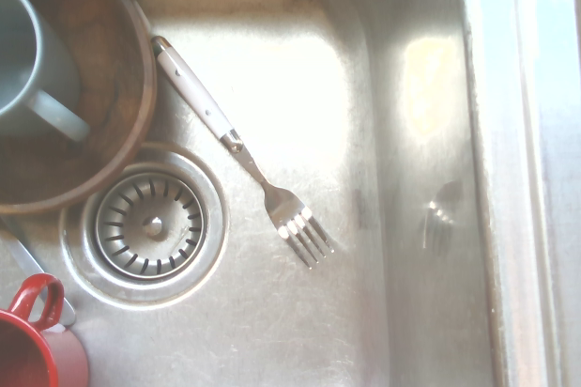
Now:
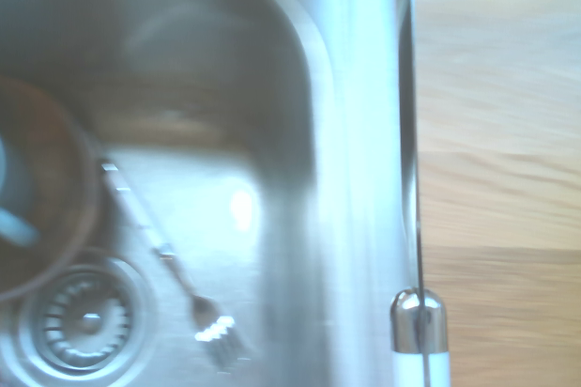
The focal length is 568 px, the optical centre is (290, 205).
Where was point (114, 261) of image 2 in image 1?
[175, 157]
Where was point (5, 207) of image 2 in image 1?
[48, 92]
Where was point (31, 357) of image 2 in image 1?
[96, 267]
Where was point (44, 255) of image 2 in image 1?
[100, 153]
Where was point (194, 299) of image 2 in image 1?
[268, 191]
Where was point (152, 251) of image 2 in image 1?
[218, 141]
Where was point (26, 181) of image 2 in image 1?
[69, 67]
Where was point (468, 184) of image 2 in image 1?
out of view
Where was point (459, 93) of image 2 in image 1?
out of view
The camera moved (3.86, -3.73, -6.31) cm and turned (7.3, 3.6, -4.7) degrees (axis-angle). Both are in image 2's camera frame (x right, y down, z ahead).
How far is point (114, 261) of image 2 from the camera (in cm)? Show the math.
In image 1: (175, 157)
Lens distortion: small
With the camera's turn undone = (175, 157) rotated by (-7.3, -3.6, 4.7) degrees = (139, 218)
Parallax in y = 218 - 261 = -43 px
Pixels from centre = 218 - 205 = 13 px
Depth = (focal length × move down - pixels from centre × move ahead) / parallax = (568 × (-3.73) - 13 × (-6.31)) / (-43) = (-2118.64 - (-82.03)) / (-43) = -2036.61 / (-43) = 47.4 cm
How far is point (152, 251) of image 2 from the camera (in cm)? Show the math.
In image 1: (218, 141)
Lens distortion: small
With the camera's turn undone = (218, 141) rotated by (-7.3, -3.6, 4.7) degrees = (185, 206)
Parallax in y = 206 - 251 = -45 px
Pixels from centre = 206 - 205 = 1 px
Depth = (focal length × move down - pixels from centre × move ahead) / parallax = (568 × (-3.73) - 1 × (-6.31)) / (-45) = (-2118.64 - (-6.31)) / (-45) = -2112.33 / (-45) = 46.9 cm
